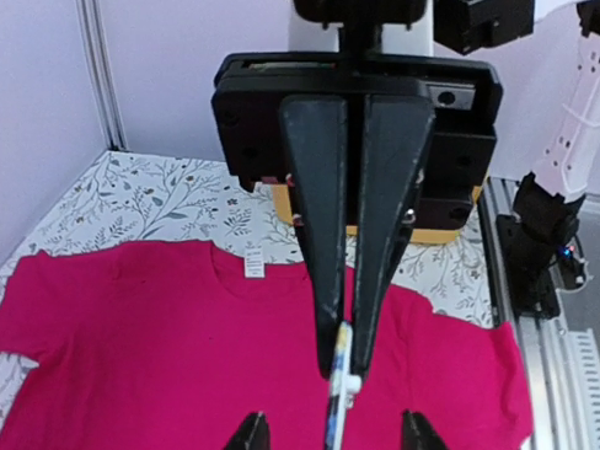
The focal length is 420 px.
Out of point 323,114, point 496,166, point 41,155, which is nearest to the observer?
point 323,114

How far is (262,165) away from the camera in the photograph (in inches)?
6.41

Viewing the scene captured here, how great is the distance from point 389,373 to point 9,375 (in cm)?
45.0

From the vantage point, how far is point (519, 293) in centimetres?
49.7

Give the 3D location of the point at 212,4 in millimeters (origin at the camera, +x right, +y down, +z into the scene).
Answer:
(-150, -361, 617)

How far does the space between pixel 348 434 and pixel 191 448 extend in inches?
6.10

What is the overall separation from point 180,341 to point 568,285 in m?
0.524

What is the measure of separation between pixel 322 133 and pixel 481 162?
0.068 metres

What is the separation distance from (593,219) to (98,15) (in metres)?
0.977

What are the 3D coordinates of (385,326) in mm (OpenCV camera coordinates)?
(98, 118, 468)

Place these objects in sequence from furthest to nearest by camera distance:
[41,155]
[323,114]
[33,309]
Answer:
[41,155], [33,309], [323,114]

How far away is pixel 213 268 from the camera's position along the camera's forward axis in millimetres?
536

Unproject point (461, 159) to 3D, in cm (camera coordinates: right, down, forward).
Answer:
(6.1, -2.5, 14.8)

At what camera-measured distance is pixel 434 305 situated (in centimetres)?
49.9

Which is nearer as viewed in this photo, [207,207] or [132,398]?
[132,398]

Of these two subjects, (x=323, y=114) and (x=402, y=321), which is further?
(x=402, y=321)

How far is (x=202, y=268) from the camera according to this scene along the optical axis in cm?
53.7

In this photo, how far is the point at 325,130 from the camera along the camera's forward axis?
116 mm

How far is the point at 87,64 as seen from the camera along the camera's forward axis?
695mm

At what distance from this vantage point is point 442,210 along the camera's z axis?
15.9cm

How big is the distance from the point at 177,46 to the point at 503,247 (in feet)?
2.079

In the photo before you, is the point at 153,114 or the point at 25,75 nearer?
the point at 25,75

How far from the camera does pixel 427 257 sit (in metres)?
0.562
